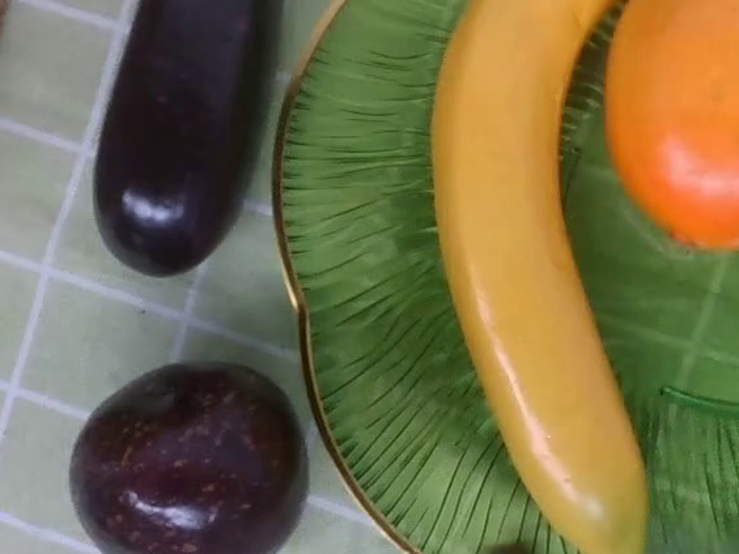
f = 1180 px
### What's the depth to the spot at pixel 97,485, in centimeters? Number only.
30.8

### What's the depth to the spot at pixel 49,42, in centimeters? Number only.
38.1

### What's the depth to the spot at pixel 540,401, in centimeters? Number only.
30.2

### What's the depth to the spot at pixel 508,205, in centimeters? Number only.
30.1

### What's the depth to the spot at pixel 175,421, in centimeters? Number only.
30.7

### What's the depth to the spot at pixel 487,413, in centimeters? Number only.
33.7

